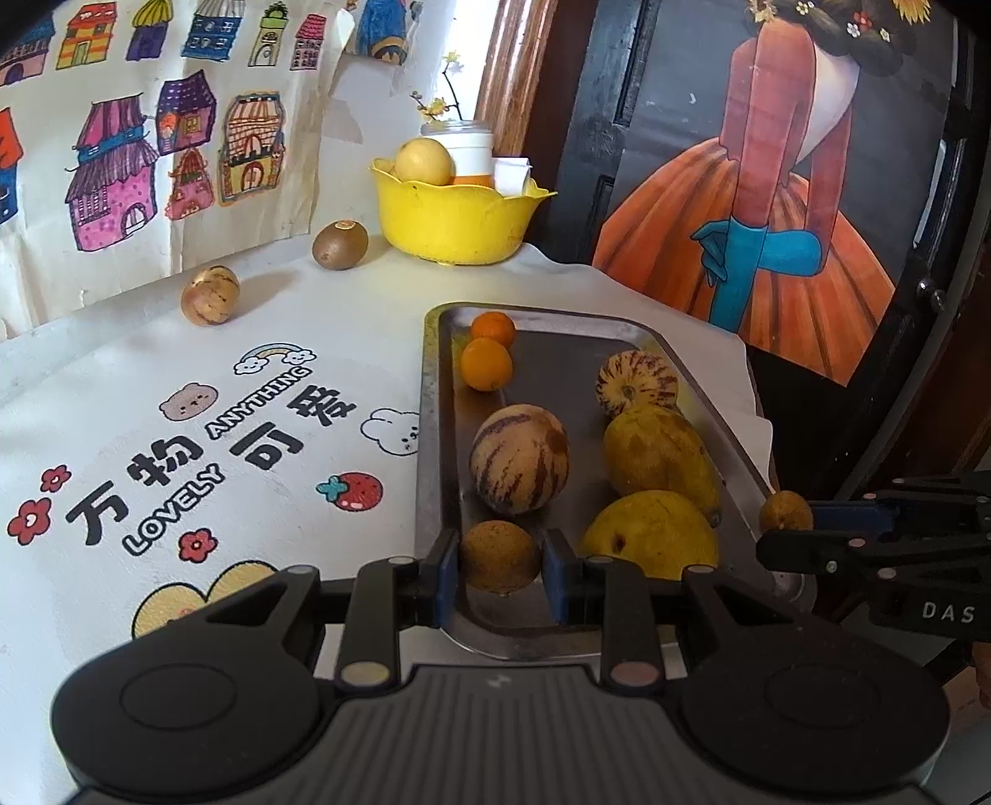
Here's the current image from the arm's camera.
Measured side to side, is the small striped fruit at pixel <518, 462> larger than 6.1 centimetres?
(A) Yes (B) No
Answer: (B) No
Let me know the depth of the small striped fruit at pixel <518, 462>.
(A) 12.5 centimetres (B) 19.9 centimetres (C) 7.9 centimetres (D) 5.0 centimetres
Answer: (B) 19.9 centimetres
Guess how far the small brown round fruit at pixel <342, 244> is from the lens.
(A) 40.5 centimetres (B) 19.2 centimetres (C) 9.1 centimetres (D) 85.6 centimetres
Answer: (A) 40.5 centimetres
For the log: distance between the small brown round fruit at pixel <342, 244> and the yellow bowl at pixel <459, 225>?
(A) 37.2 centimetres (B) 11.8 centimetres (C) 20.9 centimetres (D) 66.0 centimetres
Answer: (B) 11.8 centimetres
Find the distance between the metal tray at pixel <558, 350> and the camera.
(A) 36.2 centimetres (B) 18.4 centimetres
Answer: (A) 36.2 centimetres
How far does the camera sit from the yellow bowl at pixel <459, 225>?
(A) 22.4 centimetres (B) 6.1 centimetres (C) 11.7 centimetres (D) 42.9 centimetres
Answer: (D) 42.9 centimetres
